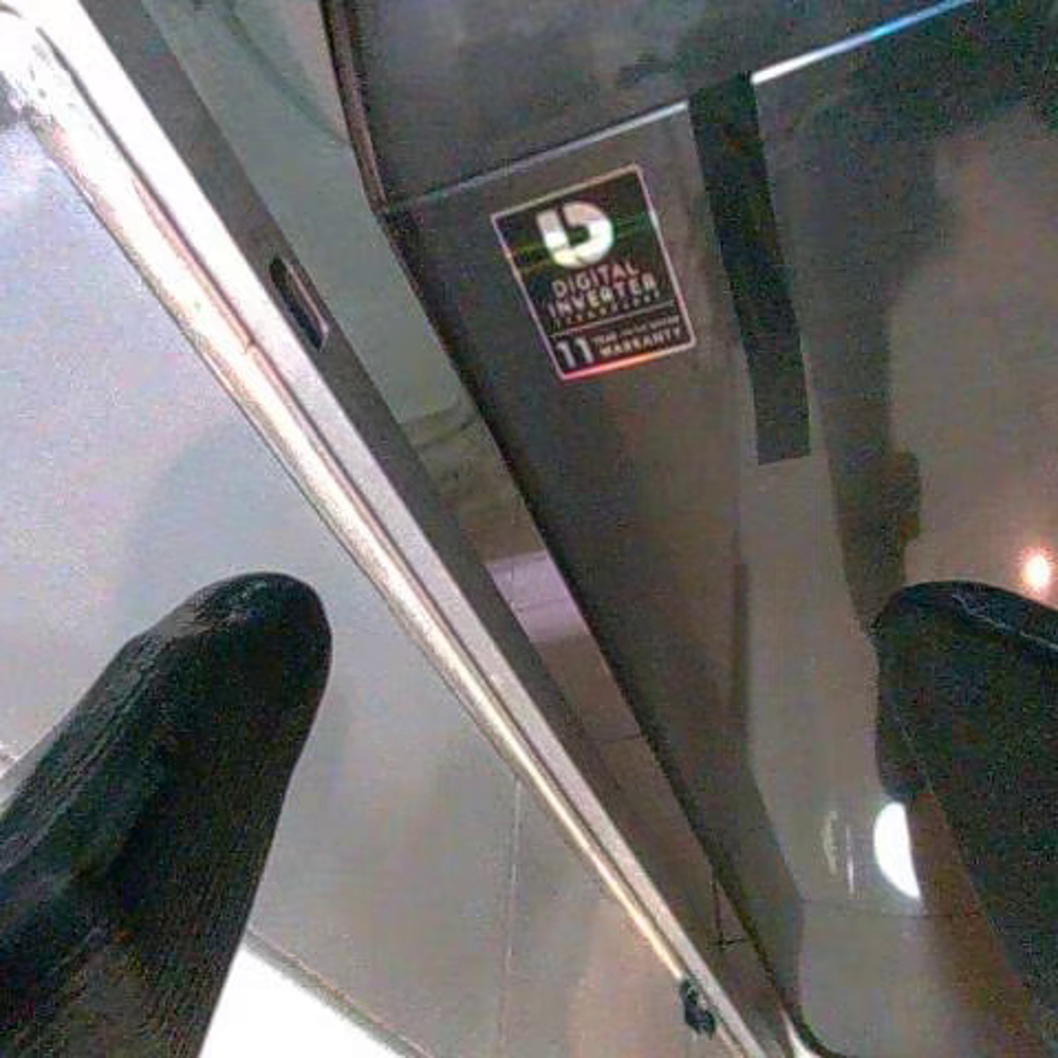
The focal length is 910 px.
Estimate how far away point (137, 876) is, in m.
0.062
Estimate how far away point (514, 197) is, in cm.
27.1
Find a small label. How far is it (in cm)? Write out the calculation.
Pixel: (585, 252)
Endpoints: (564, 189), (625, 364)
Size in pixels = √((625 - 564)² + (364 - 189)²) = 185 px
True size ≈ 6.2 cm
Distance = focal length · true size / size in pixels = 910 · 6.2 / 185 = 30.5 cm
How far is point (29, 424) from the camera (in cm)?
19.1
